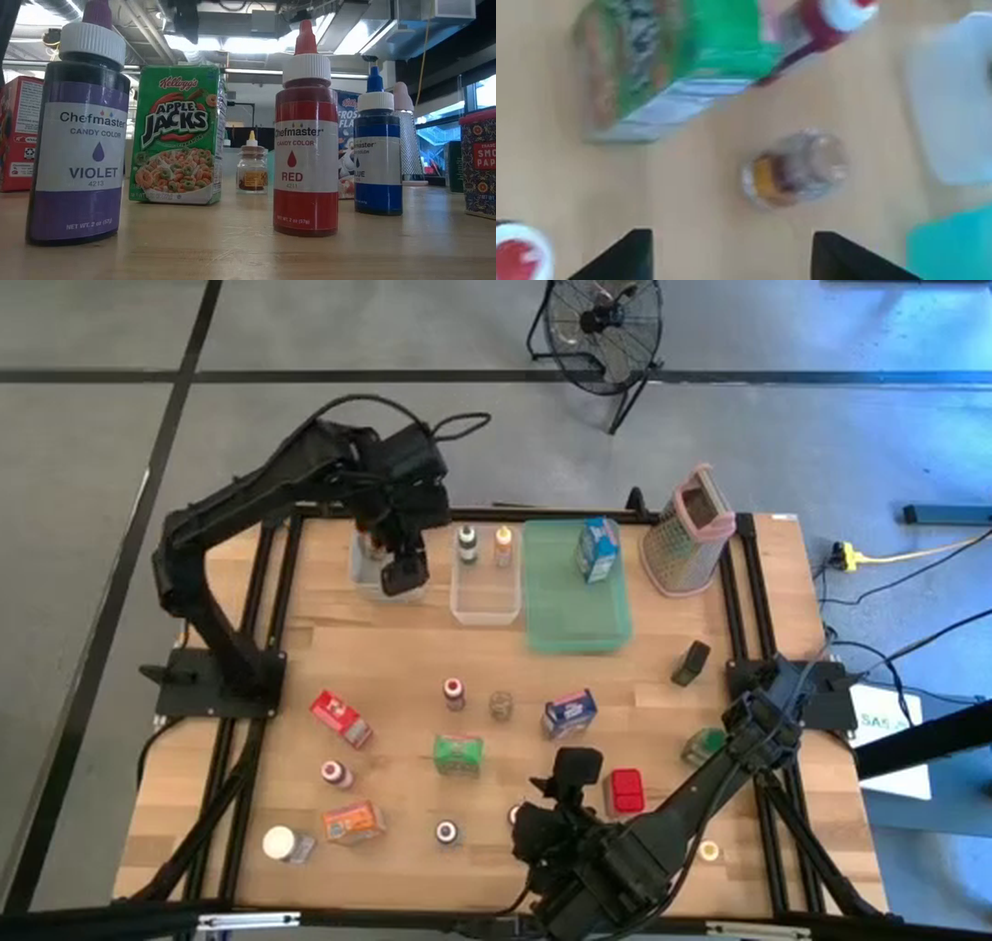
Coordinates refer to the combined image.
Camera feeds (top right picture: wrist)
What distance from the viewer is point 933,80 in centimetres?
44.5

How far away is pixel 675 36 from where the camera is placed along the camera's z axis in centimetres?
22.1

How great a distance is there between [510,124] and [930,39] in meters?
0.38

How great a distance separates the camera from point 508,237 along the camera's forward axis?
0.17 meters

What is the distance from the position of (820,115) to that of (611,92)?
0.603ft

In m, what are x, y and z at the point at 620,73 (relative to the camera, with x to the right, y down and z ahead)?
(-0.060, -0.032, 0.260)

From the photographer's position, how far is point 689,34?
0.21m

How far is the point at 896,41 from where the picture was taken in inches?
18.90

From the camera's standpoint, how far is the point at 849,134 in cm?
41.7

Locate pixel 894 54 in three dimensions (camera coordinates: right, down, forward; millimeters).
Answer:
(124, -70, 474)

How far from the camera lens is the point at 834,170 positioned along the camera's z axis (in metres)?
0.32

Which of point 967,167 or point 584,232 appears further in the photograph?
point 967,167

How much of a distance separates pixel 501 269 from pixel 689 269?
158 millimetres

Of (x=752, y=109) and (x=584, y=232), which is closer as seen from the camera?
(x=584, y=232)

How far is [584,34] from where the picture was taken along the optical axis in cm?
29.4

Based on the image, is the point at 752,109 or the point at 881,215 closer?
the point at 752,109

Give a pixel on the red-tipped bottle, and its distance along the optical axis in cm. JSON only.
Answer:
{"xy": [820, 17], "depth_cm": 31.3}

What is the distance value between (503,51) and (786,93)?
7.57 inches
